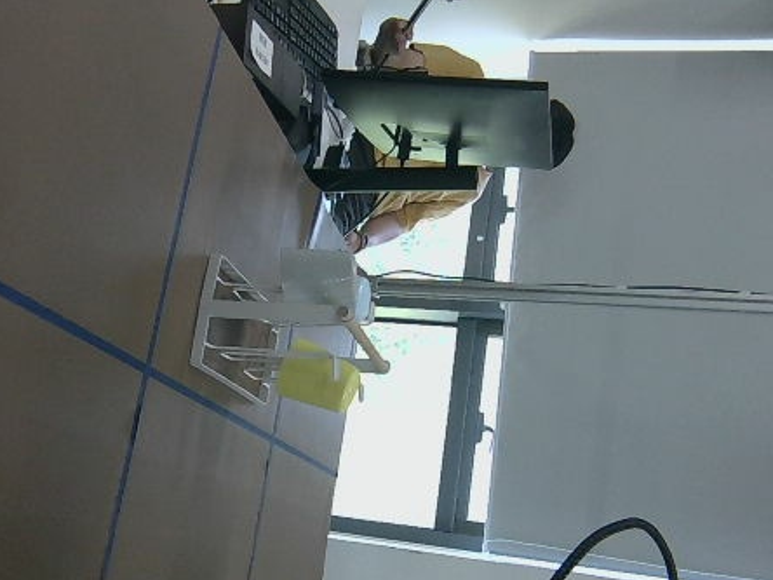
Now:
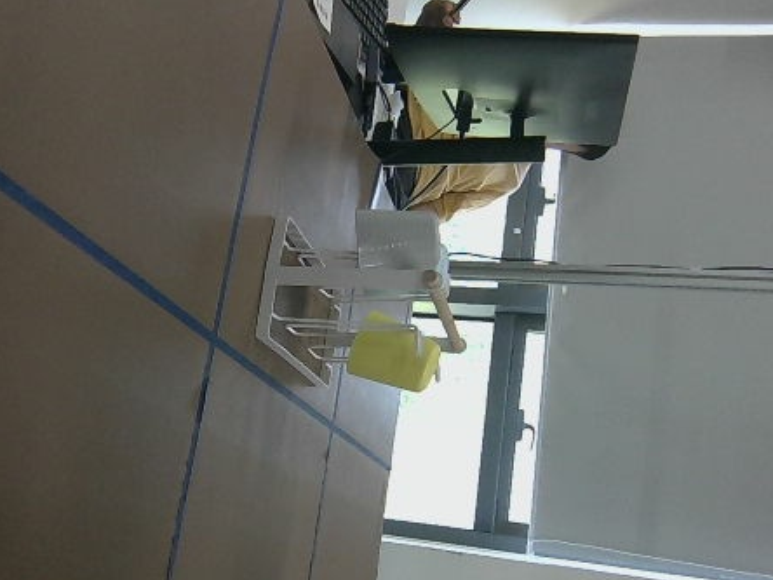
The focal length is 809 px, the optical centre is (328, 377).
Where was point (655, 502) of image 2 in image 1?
[604, 502]
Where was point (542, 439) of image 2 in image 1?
[498, 443]
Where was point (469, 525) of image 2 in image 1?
[429, 524]
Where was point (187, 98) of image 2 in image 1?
[118, 163]
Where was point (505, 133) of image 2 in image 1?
[442, 161]
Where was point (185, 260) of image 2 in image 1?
[117, 303]
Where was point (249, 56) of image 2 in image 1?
[181, 117]
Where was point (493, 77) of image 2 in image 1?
[426, 115]
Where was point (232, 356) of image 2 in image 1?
[166, 383]
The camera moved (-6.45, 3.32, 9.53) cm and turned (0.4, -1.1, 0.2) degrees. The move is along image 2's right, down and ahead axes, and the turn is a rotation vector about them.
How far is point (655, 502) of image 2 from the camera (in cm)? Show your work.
Match in image 1: (604, 502)
Lens distortion: small
Without the rotation = (604, 502) rotated by (-0.4, 1.1, -0.2) degrees = (622, 508)
Disparity in x = 622 − 655 = -33 px
Pixels from centre = 622 − 328 = 294 px
Depth = (focal length × move right − pixels from centre × move ahead) ÷ disparity = (809 × (-6.45) − 294 × 9.53) ÷ (-33) = (-5218.05 − 2801.82) ÷ (-33) = -8019.87 ÷ (-33) = 243.0 cm
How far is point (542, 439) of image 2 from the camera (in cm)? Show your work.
Match in image 1: (498, 443)
Lens distortion: small
Without the rotation = (498, 443) rotated by (-0.4, 1.1, -0.2) degrees = (515, 448)
Disparity in x = 515 − 542 = -27 px
Pixels from centre = 515 − 328 = 187 px
Depth = (focal length × move right − pixels from centre × move ahead) ÷ disparity = (809 × (-6.45) − 187 × 9.53) ÷ (-27) = (-5218.05 − 1782.11) ÷ (-27) = -7000.16 ÷ (-27) = 259.3 cm
